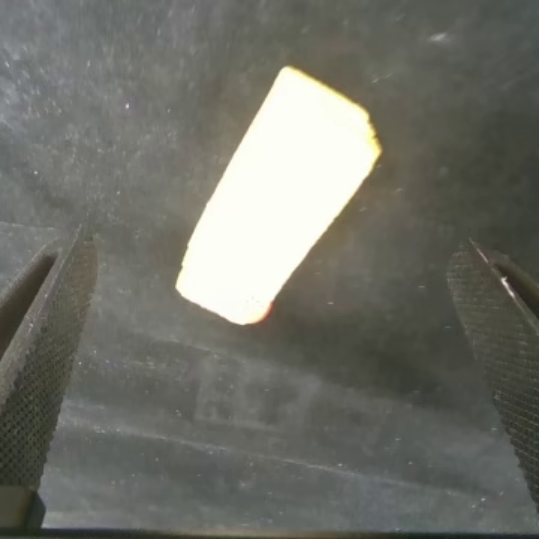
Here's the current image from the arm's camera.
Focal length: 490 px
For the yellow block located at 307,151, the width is 3.0 centimeters.
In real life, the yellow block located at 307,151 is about 7.0 centimeters long.
